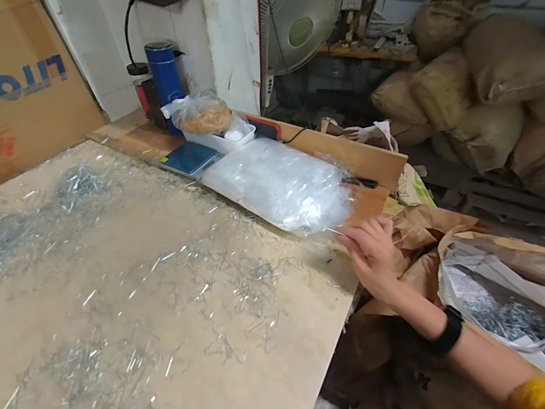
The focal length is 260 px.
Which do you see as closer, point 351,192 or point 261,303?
point 261,303

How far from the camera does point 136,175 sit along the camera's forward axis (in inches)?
23.66

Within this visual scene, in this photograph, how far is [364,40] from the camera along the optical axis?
5.575ft

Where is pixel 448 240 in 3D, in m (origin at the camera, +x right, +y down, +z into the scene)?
(0.386, 0.079, 0.561)

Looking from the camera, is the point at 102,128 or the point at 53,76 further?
the point at 102,128

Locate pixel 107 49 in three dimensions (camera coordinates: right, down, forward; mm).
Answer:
(-452, -424, 698)

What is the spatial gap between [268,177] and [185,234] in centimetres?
19.5

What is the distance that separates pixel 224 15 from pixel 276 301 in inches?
24.48

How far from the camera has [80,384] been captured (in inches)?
12.42

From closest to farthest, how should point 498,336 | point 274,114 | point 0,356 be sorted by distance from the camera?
point 0,356
point 498,336
point 274,114

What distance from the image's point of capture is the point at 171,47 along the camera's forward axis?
24.25 inches

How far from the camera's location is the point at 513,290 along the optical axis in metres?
0.513

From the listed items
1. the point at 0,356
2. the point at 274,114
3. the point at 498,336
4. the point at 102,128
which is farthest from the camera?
the point at 274,114

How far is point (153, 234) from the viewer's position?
487 millimetres

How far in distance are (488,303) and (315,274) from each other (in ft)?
1.365

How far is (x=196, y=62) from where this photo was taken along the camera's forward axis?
0.633 m

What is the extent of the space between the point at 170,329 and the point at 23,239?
1.153ft

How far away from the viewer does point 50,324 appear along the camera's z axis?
14.55 inches

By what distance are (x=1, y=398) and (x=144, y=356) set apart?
16.2cm

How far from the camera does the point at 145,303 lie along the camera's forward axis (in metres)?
0.390

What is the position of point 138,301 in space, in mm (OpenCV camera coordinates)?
(-205, 149, 392)

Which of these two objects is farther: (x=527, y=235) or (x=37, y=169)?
(x=527, y=235)

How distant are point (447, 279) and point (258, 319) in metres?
0.492
